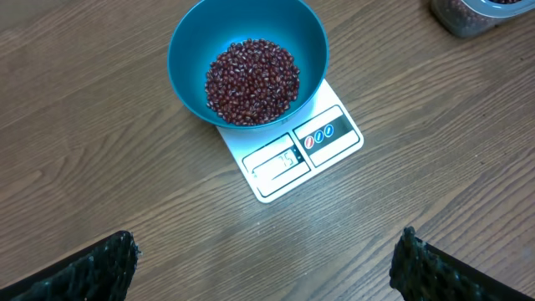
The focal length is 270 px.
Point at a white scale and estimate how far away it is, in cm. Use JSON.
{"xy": [282, 153], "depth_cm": 33.6}
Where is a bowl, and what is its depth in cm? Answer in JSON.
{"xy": [221, 22], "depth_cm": 32.7}
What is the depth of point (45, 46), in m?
0.422
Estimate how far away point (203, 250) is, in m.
0.331
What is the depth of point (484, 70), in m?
0.367
